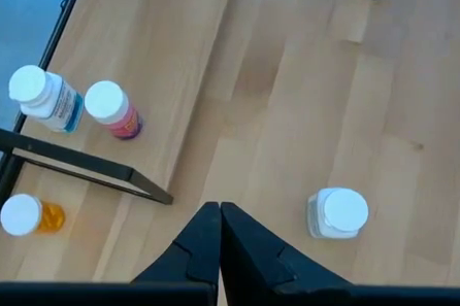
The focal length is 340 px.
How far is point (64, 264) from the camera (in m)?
0.407
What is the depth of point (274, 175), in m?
0.404
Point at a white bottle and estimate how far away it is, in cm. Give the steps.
Location: (48, 99)
Endpoints: (12, 77), (80, 117)
Span in pixels = √((80 − 12)² + (117 − 77)²) = 79 px
Real span ≈ 8.4 cm
Depth = focal length × real span ÷ span in pixels = 340 × 8.4 ÷ 79 = 36.2 cm
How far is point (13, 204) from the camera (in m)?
0.364
